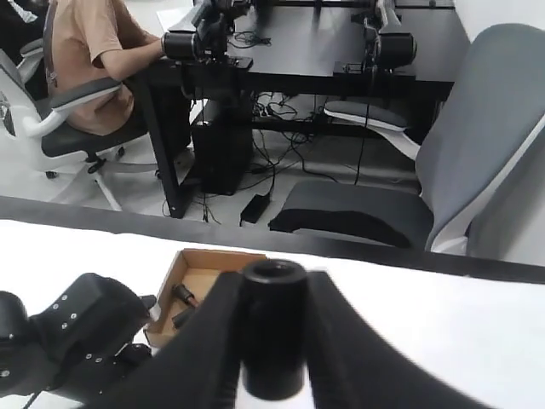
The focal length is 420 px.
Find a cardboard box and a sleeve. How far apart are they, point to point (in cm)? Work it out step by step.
Cardboard box: pixel (196, 268), depth: about 71.1 cm
Sleeve: pixel (95, 14), depth: about 141.8 cm
Gap across the image: about 85.2 cm
Depth gap = 141.8 - 71.1 = 70.7 cm
Straight-line distance = sqrt(gap across the image^2 + depth gap^2) = sqrt(85.2^2 + 70.7^2) = 110.7 cm
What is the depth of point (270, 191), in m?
2.025
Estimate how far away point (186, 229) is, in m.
0.795
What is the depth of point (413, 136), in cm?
137.0
